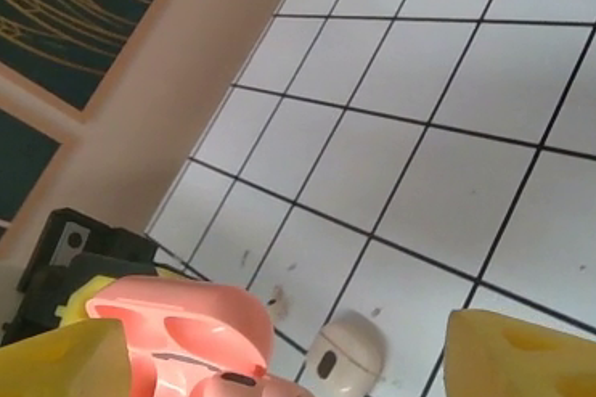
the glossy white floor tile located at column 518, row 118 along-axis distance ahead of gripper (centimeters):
33.6
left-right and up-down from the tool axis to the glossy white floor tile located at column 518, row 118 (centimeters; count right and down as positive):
(17.4, 13.3)
